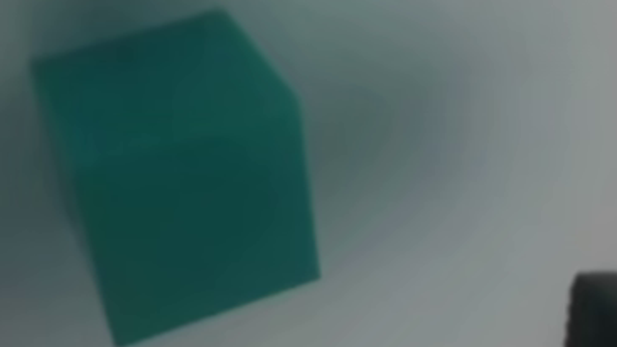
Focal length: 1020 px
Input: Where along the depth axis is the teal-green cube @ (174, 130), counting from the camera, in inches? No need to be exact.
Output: 7 in.
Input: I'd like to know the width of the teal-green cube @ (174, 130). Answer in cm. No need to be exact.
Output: 4 cm.
